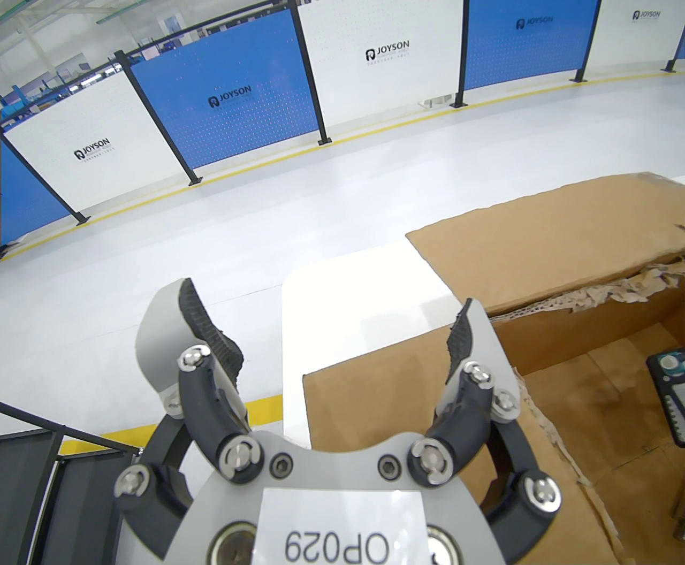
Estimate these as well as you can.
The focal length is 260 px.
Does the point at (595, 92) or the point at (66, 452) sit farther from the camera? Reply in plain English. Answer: The point at (595, 92), by depth.
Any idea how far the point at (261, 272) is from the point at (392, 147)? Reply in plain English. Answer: Just about 1.59 metres.
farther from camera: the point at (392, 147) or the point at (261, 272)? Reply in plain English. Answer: My answer is the point at (392, 147).
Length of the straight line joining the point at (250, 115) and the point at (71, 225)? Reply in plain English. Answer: Around 2.23 metres, point to point.
